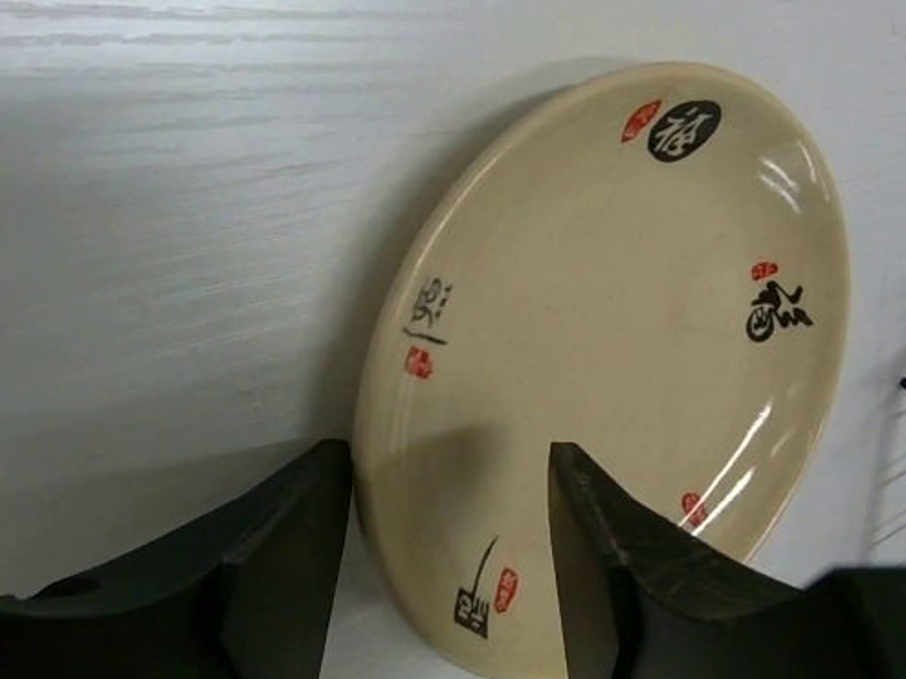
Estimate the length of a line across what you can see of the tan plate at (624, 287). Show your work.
Actual size ≈ 14.8 cm
Edge pixels: (456, 661), (746, 81)
Apparent size = √((746 − 456)² + (661 − 81)²) = 648 px
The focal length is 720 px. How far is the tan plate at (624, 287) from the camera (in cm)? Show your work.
Depth = focal length × actual size ÷ apparent size = 720 × 14.8 ÷ 648 = 16.4 cm
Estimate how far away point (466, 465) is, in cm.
16.8
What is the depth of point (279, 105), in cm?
12.6
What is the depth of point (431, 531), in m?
0.164
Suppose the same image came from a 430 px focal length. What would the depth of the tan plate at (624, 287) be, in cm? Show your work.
Depth = focal length × actual size ÷ apparent size = 430 × 14.8 ÷ 648 = 9.8 cm
